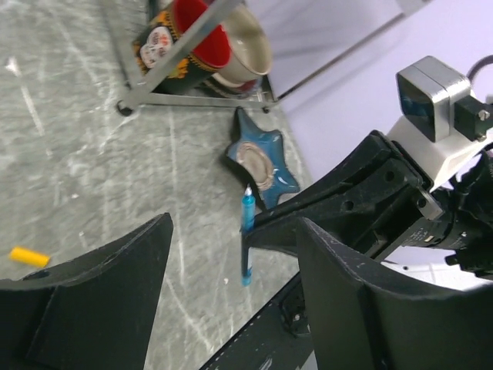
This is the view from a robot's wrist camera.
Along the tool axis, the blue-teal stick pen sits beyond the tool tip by five centimetres.
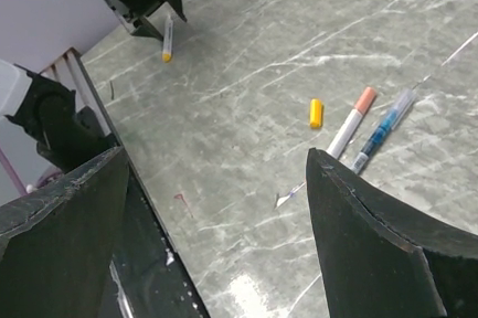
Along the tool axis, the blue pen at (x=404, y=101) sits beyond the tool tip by twenty centimetres.
